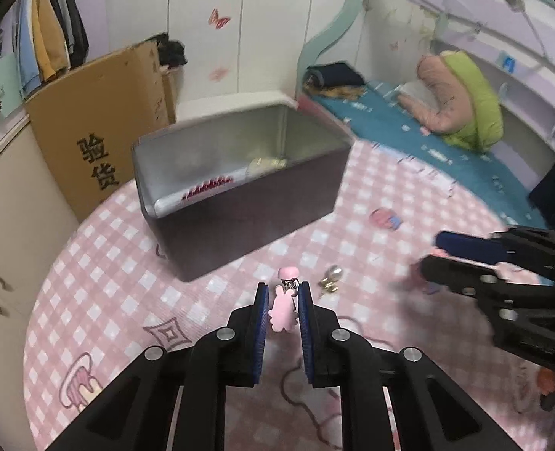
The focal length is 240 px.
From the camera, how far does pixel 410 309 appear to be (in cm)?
14.7

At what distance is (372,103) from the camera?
122.3 centimetres

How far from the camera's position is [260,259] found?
0.17 metres

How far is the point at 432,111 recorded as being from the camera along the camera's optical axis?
105.0cm

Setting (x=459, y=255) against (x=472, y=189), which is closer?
(x=459, y=255)

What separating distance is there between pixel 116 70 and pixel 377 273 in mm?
743

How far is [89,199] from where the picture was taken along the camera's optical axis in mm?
691

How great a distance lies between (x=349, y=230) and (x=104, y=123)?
75.2cm

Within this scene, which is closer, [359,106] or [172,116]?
[172,116]

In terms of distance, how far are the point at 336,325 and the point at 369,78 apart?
1.86 m

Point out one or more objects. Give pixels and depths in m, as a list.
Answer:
- pink charm clip (283, 311): 0.124 m
- dark metal box (242, 189): 0.125 m

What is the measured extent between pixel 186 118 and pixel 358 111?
89.0 centimetres

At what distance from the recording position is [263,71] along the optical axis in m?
1.23

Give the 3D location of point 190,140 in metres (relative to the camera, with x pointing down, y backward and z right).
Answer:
(-0.071, -0.180, -0.074)

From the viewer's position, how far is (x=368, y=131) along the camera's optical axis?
37.58 inches

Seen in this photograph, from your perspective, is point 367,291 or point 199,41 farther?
point 199,41

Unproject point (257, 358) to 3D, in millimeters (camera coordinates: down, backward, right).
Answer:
(46, -73, -7)

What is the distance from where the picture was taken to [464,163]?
0.91 m
